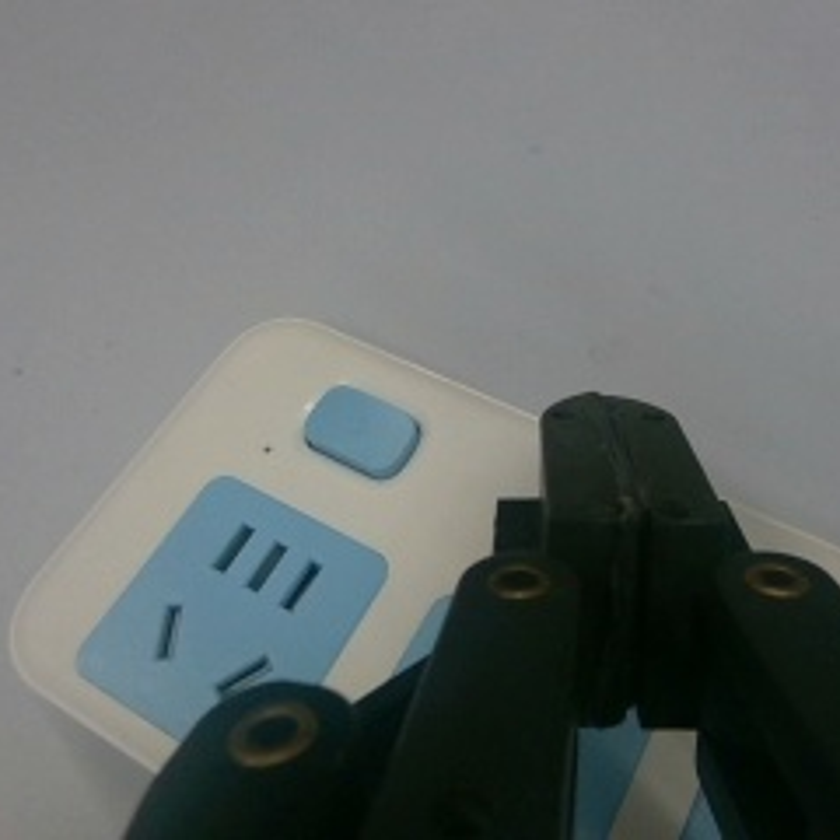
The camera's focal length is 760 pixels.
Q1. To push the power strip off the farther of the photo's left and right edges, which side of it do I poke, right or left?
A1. left

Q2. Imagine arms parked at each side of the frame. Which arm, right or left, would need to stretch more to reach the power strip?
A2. right

